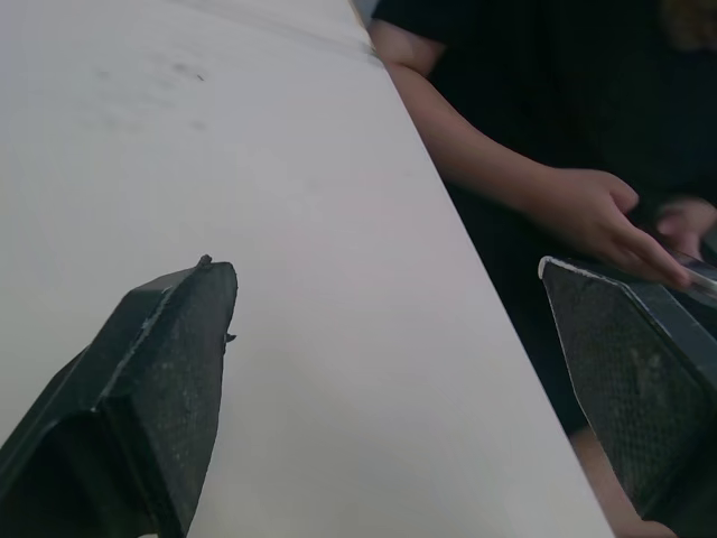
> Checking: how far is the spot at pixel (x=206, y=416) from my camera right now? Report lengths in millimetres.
Close to 77 millimetres.
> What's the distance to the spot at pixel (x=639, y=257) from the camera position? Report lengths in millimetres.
Approximately 413 millimetres.
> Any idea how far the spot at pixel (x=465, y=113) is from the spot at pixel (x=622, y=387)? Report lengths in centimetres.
Around 50.7 centimetres, point to point.
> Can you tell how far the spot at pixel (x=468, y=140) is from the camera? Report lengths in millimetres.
479 millimetres or so.
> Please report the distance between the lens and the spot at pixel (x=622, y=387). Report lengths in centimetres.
The camera is 7.1 centimetres from the spot at pixel (x=622, y=387).
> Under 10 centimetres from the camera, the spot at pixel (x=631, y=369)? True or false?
true
